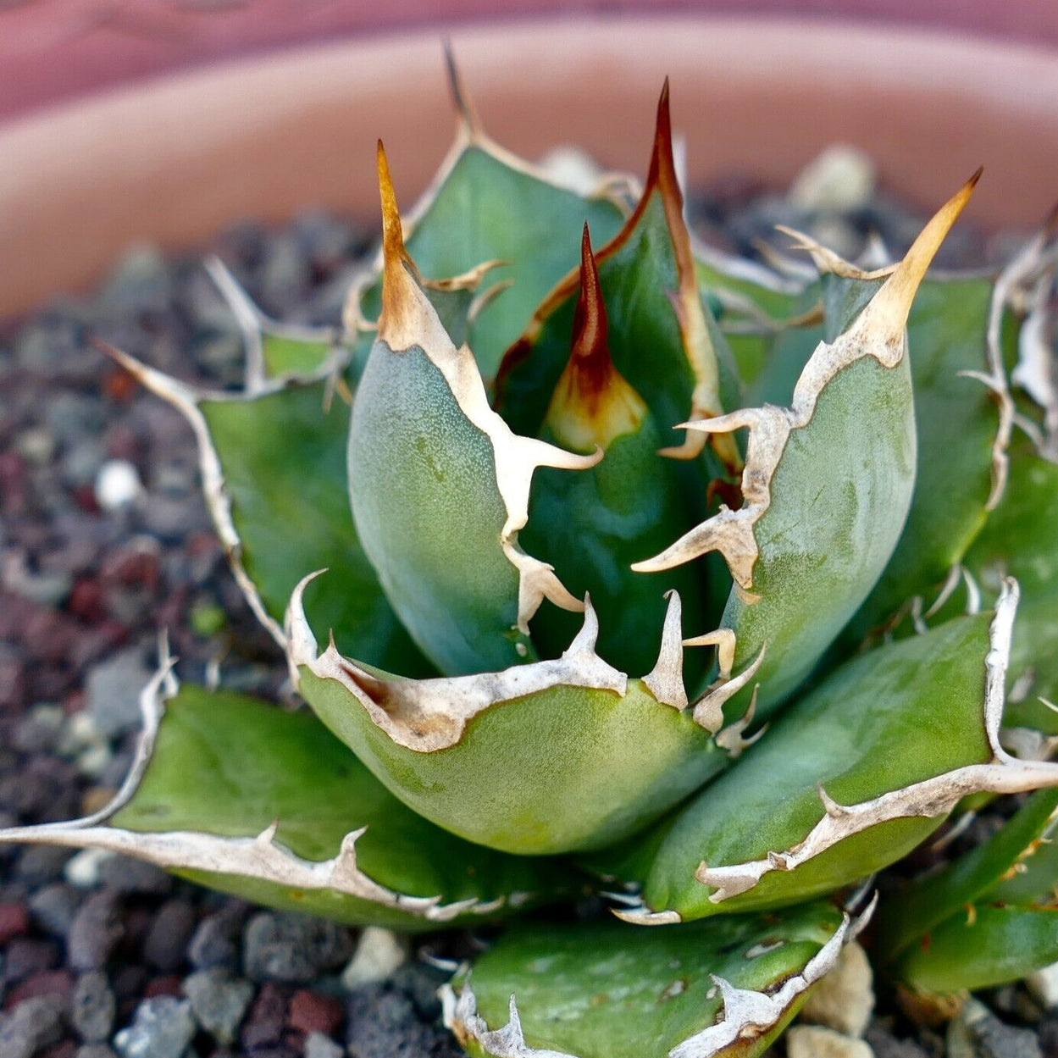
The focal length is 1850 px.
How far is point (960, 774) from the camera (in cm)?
12.3
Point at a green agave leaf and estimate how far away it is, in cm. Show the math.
Position in the image: (819, 482)
Endpoints: (761, 702), (970, 181)
Apparent span = √((970 − 761)² + (702 − 181)²) = 561 px
True span ≈ 4.0 cm
Distance from the camera = focal length × true span / apparent span = 1850 × 4.0 / 561 = 13.2 cm
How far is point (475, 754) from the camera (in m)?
0.13
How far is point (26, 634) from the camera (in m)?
0.20
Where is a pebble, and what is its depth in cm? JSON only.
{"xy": [401, 1043], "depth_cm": 15.6}
